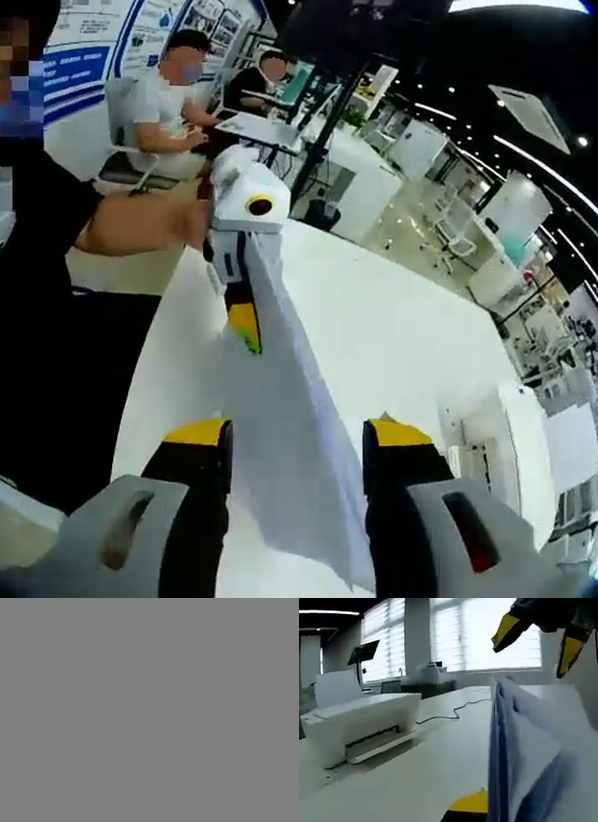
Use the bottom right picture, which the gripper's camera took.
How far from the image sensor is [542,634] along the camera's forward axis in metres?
2.019

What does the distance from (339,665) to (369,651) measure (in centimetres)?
340.6

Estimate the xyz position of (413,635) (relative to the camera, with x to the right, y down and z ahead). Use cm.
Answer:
(-67.5, -129.8, 316.3)

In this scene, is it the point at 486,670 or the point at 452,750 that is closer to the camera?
the point at 452,750

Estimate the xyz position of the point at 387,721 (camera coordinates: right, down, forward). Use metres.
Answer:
(-0.217, 0.041, 0.641)

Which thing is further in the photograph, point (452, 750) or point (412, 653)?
point (412, 653)

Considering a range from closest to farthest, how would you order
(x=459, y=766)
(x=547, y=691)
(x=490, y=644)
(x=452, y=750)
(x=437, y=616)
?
1. (x=459, y=766)
2. (x=452, y=750)
3. (x=547, y=691)
4. (x=490, y=644)
5. (x=437, y=616)

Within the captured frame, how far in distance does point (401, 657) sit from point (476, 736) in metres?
3.234

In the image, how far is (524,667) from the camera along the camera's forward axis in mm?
2265

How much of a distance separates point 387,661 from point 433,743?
3.557 meters

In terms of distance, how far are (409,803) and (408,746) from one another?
288mm

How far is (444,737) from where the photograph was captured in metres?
0.636

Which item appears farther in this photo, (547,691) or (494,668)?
(494,668)

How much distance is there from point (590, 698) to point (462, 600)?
91.54 inches

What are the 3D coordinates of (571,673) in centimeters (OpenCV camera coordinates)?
(147.2, -45.1, 189.2)

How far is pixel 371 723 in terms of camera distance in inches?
22.57

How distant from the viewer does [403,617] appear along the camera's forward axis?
10.652ft

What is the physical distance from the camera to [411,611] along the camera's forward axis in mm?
3104

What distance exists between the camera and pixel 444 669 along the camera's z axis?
2669mm

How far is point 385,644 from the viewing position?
3.701 meters

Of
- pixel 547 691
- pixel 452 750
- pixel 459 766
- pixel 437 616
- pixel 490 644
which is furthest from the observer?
pixel 437 616

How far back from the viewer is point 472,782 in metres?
0.355

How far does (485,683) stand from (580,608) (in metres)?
2.476
